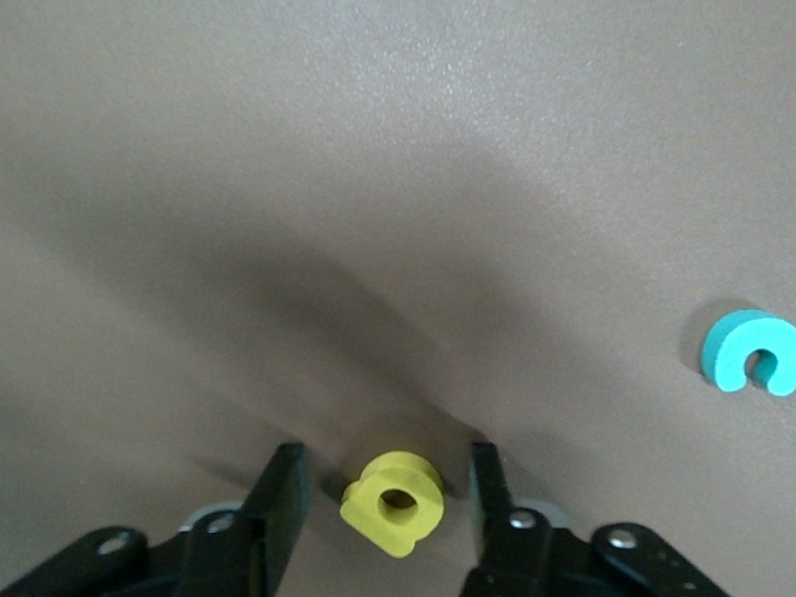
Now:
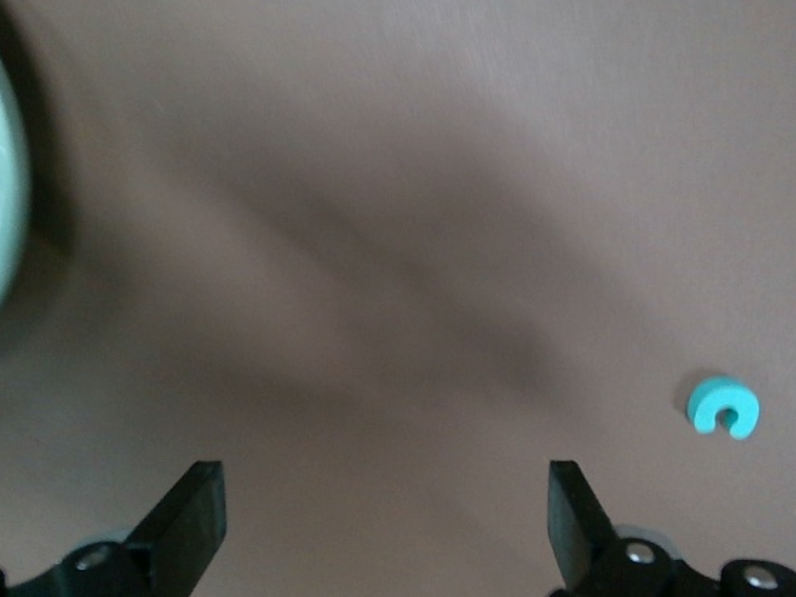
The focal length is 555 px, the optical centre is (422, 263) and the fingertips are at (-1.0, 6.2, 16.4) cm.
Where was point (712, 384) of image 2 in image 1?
[733, 319]
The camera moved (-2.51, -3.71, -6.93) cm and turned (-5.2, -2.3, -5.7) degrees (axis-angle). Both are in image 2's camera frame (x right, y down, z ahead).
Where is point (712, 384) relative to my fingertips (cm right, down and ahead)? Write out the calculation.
Same point in image 1: (733, 319)
Lens distortion: small
Without the rotation = (733, 319) rotated by (5.2, 2.3, 5.7) degrees = (756, 301)
Disparity in y = 301 - 384 = -83 px
Pixels from centre = 301 - 263 = 38 px
Depth = (focal length · move down - pixels from centre · move ahead) / disparity = (555 · (-3.71) - 38 · (-6.93)) / (-83) = (-2059.05 - (-263.34)) / (-83) = -1795.71 / (-83) = 21.6 cm
Right of the camera ≈ 11.4 cm
Down from the camera ≈ 4.8 cm
Offset = (right, down, depth) - fingertips = (11.4, 4.8, 21.6) - (-1.0, 6.2, 16.4) = (12.4, -1.4, 5.2) cm
Between the fingers? no
